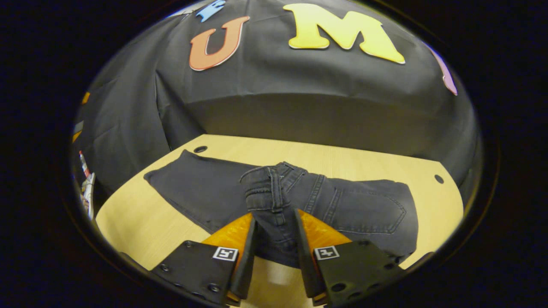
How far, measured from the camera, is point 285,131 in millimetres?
438

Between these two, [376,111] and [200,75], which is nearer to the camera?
[376,111]

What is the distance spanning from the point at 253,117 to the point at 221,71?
221 millimetres

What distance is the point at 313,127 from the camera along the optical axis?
1.307ft

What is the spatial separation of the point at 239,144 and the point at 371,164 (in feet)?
1.41

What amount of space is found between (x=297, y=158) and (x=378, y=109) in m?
0.29

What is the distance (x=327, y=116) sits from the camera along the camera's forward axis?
1.167ft

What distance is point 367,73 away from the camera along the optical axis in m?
0.23

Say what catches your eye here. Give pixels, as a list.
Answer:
- dark grey denim jeans (364, 205)
- pale wooden table (137, 222)
- gathered waist (267, 188)

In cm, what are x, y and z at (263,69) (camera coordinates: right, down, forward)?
(-3.1, -28.1, 31.6)

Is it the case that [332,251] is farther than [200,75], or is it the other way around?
[200,75]

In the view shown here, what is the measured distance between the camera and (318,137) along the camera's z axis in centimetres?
42.0

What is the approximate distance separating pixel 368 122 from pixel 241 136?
1.440 ft

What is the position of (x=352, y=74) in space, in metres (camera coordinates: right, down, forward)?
(0.198, -0.241, 0.249)

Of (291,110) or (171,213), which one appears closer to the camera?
(171,213)

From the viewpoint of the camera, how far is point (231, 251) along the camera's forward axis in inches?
2.72

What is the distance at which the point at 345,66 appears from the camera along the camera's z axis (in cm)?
24.3

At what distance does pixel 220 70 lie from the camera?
347 mm
